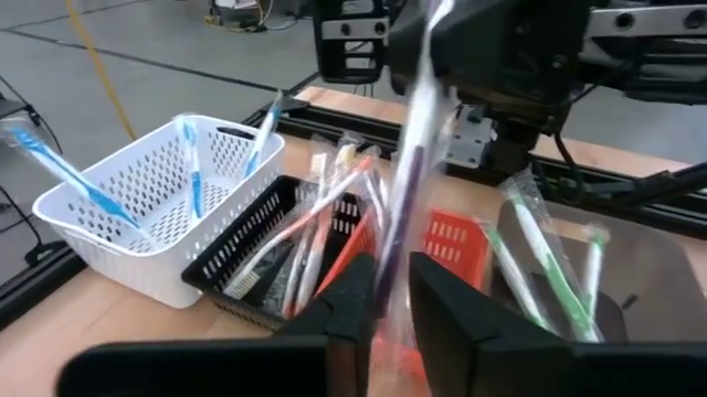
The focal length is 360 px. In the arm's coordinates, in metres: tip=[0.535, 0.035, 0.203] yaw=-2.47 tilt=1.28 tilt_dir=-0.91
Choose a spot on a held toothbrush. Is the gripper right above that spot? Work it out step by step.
Held toothbrush: at (411, 165)
Going straight down, the gripper lands at: (389, 264)
Error right in the picture ≈ 0.005 m
Error up in the picture ≈ 0.013 m
Picture right, in the arm's axes = (cos(yaw), sin(yaw)) = (cos(-2.47), sin(-2.47)) = (-0.783, -0.622)
Picture up, in the arm's axes = (-sin(yaw), cos(yaw)) = (0.622, -0.783)
Move = error right × picture right + error up × picture up = 0.005 × (-0.783, -0.622) + 0.013 × (0.622, -0.783) = (0.004, -0.013) m
Target = tip + move = (0.535, 0.035) + (0.004, -0.013) = (0.539, 0.022) m
Length of the move = √(0.004² + (-0.013)²) = 0.014 m
Lined up (within 0.02 m)? 0.014 < 0.02, so yes
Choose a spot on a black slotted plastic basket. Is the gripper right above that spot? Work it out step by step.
Black slotted plastic basket: at (265, 259)
Going straight down, the gripper lands at: (389, 264)
Error right in the picture ≈ -0.086 m
Error up in the picture ≈ 0.152 m
Picture right, in the arm's axes = (cos(yaw), sin(yaw)) = (cos(-2.47), sin(-2.47)) = (-0.783, -0.622)
Picture up, in the arm's axes = (-sin(yaw), cos(yaw)) = (0.622, -0.783)
Move = error right × picture right + error up × picture up = -0.086 × (-0.783, -0.622) + 0.152 × (0.622, -0.783) = (0.162, -0.066) m
Target = tip + move = (0.535, 0.035) + (0.162, -0.066) = (0.697, -0.031) m
Length of the move = √(0.162² + (-0.066)²) = 0.175 m
Lined up (within 0.02 m)? 0.175 ≥ 0.02, so no
